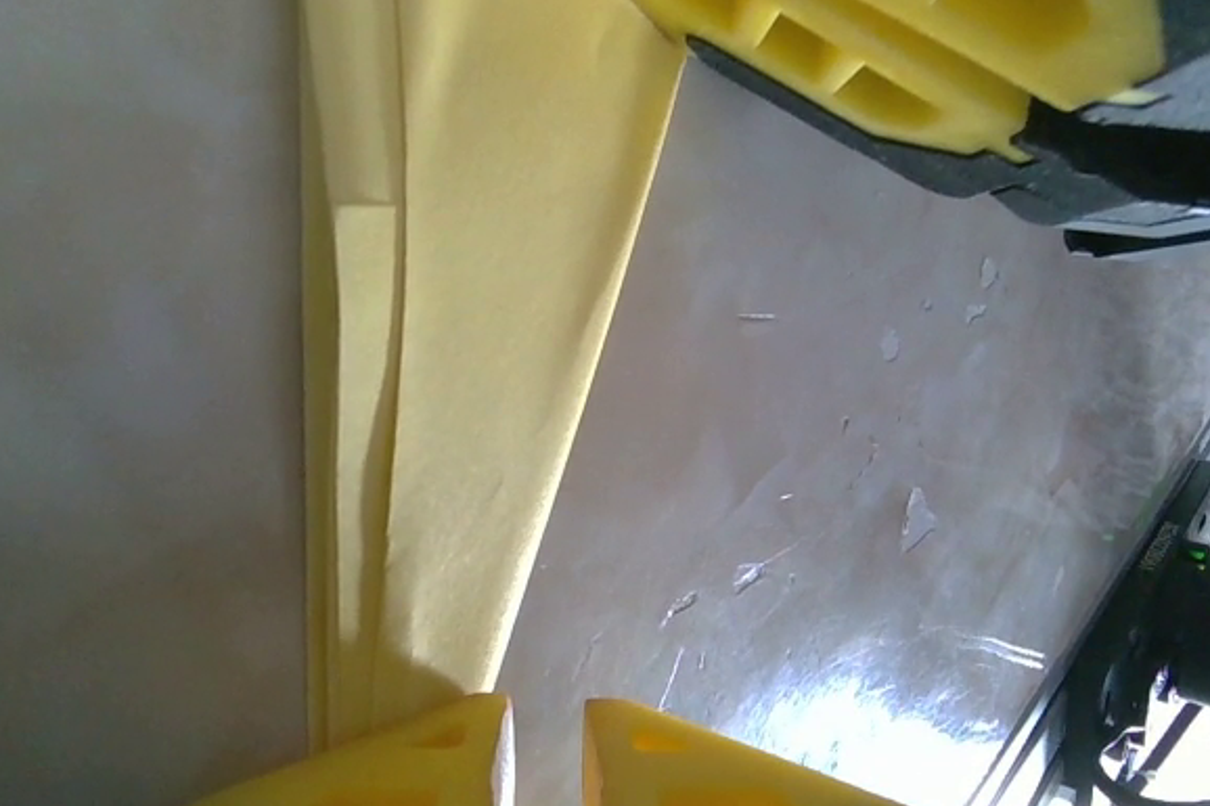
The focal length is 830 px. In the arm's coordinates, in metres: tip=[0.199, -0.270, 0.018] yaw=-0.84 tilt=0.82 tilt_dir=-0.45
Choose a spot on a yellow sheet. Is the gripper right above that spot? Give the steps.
Yellow sheet: pixel (490, 86)
Where the gripper would land: (510, 719)
Gap right in the image ≈ -0.003 m
Gap up in the image ≈ 0.070 m
Image right, in the arm's axes = (cos(yaw), sin(yaw)) = (cos(-0.84), sin(-0.84)) = (0.667, -0.745)
Image up, in the arm's axes = (-sin(yaw), cos(yaw)) = (0.745, 0.667)
Move = gap right · image right + gap up · image up = -0.003 · (0.667, -0.745) + 0.070 · (0.745, 0.667) = (0.050, 0.049) m
Goal = tip + move = (0.199, -0.270) + (0.050, 0.049) = (0.249, -0.221) m
Distance to move = √(0.050² + 0.049²) = 0.070 m
Lined up (within 0.02 m)? 0.070 ≥ 0.02, so no
